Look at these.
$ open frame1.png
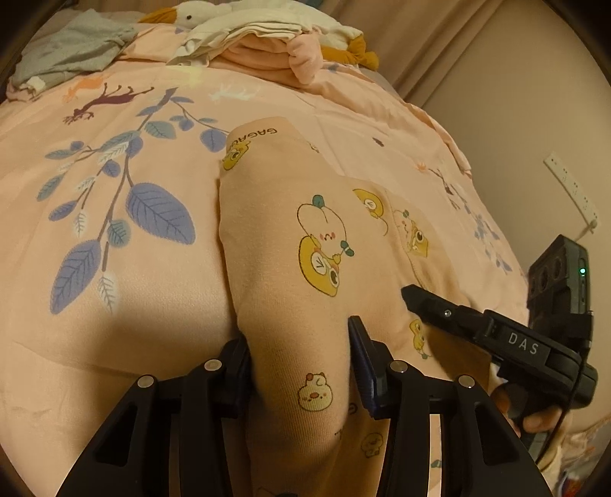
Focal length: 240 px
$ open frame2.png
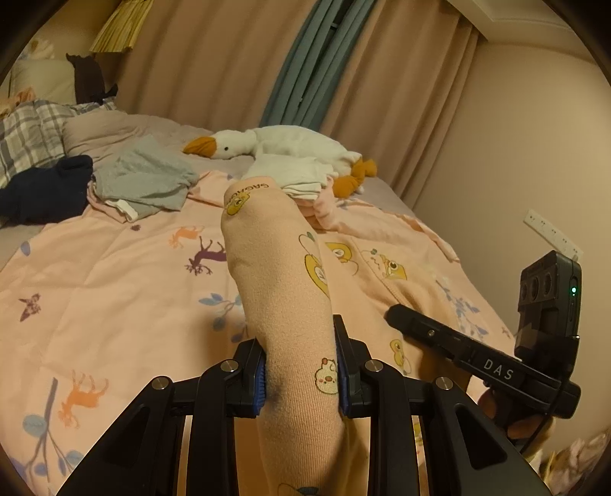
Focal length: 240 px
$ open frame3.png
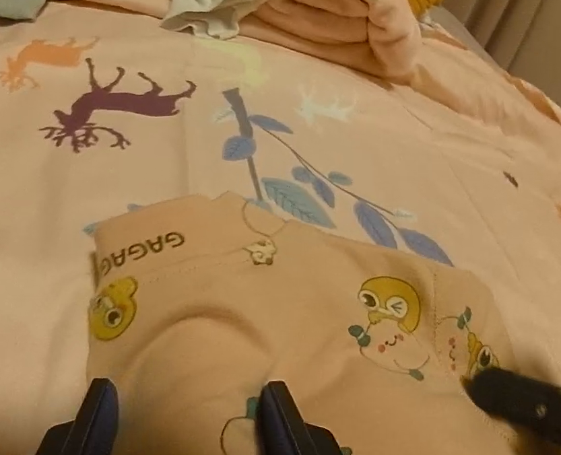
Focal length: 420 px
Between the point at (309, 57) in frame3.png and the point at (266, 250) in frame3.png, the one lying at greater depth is the point at (309, 57) in frame3.png.
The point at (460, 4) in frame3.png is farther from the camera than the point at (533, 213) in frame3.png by 82 cm.
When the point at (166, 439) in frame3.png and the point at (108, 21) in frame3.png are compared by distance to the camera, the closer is the point at (166, 439) in frame3.png.
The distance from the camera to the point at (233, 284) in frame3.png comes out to 13 cm.
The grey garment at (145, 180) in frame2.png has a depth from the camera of 47 cm.
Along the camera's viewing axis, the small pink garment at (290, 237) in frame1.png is 10 cm out.
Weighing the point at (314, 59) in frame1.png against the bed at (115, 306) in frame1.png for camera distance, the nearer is the bed at (115, 306) in frame1.png.
